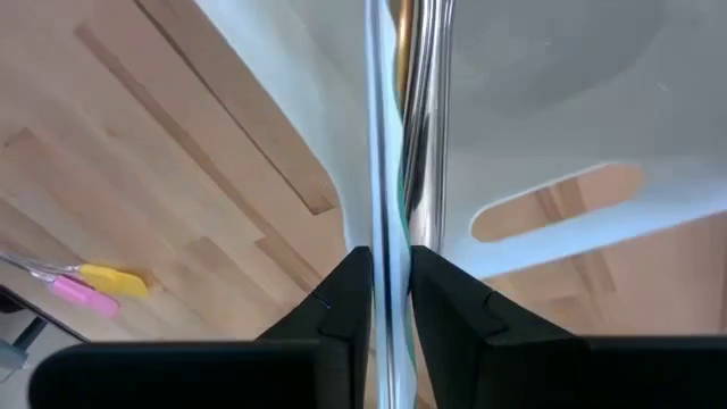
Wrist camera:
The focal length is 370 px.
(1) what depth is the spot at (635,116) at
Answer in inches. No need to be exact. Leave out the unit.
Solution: 6
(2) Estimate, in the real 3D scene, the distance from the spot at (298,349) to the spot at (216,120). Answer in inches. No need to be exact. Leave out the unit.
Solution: 8
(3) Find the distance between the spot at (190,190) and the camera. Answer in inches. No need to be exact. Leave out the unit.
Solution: 10
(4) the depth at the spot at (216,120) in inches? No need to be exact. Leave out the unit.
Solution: 8
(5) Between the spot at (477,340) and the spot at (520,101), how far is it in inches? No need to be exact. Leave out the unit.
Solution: 5
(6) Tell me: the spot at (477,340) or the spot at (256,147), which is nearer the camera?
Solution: spot at (477,340)
